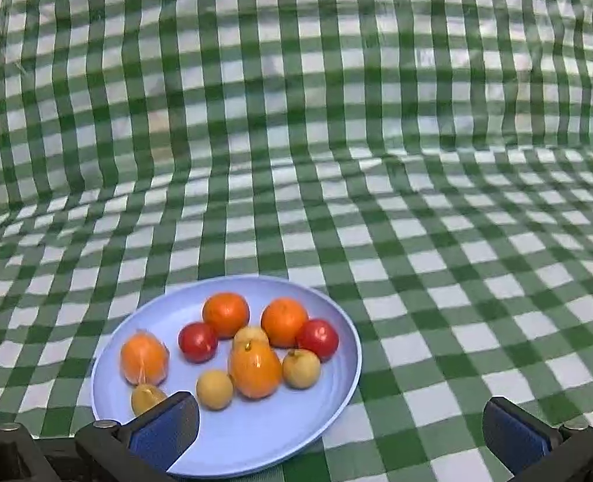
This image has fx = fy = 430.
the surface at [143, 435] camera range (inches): 4
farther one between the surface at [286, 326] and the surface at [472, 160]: surface at [472, 160]
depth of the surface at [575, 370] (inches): 11
